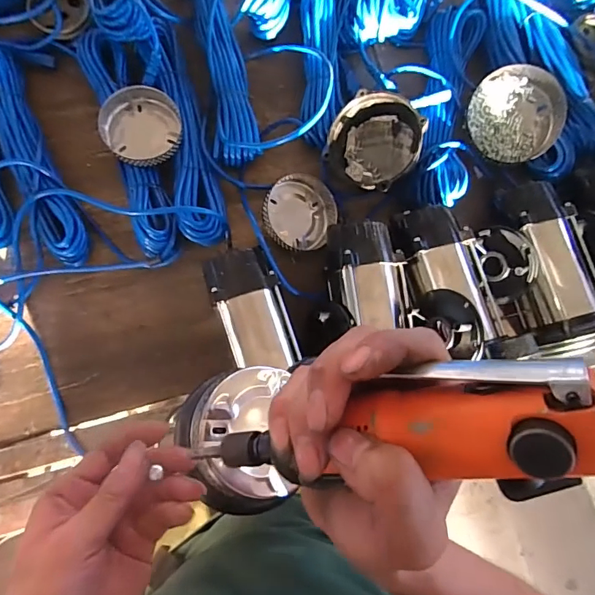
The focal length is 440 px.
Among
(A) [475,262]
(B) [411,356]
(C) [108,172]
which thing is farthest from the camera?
(C) [108,172]

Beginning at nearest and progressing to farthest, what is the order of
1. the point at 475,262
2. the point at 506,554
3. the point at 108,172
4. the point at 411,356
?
the point at 411,356 → the point at 475,262 → the point at 108,172 → the point at 506,554

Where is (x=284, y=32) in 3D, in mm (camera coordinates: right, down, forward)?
(-21, -423, 699)

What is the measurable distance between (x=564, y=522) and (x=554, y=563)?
0.437ft

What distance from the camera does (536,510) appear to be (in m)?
1.460

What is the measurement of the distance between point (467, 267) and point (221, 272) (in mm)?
323

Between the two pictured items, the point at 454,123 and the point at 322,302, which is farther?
the point at 454,123

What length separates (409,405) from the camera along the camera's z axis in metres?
0.177

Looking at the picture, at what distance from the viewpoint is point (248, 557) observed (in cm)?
38.0

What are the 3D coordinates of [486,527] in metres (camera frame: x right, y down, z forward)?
(0.631, 0.766, 1.461)

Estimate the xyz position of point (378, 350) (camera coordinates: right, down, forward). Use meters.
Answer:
(0.031, 0.020, 0.169)

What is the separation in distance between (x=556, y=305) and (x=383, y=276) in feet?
0.752

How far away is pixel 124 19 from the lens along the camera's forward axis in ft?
1.943

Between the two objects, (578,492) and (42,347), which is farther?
(578,492)

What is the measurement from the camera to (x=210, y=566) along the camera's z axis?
0.382 meters

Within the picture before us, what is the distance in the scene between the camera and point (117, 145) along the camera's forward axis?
0.611m

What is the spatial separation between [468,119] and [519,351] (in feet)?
1.215

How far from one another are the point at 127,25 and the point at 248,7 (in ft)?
0.621

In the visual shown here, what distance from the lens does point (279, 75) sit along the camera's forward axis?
719mm

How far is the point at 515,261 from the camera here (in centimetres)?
59.2

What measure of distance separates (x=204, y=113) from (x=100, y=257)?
26.2 cm

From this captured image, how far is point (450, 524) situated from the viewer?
1494mm
